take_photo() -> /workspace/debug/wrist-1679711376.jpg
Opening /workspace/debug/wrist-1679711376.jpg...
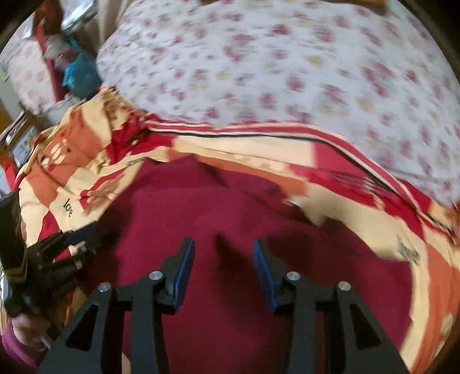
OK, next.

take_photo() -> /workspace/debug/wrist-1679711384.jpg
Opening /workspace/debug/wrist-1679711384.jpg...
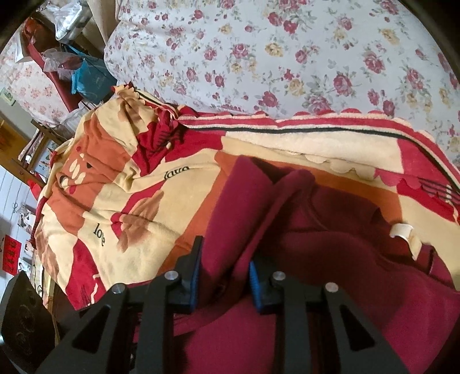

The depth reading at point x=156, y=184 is 29.1 centimeters.
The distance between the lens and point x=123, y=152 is 33.8 centimeters.
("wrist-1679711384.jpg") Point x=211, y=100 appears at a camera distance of 28.3 centimeters.
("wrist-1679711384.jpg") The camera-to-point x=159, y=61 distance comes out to 29.9 centimeters.
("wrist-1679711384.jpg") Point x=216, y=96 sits 27.4 centimeters from the camera.
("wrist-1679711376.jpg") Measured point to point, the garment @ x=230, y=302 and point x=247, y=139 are 25.5 centimeters apart.
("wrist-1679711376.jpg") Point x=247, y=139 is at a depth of 29.5 centimeters.
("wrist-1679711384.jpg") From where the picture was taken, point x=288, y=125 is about 21.8 centimeters away.
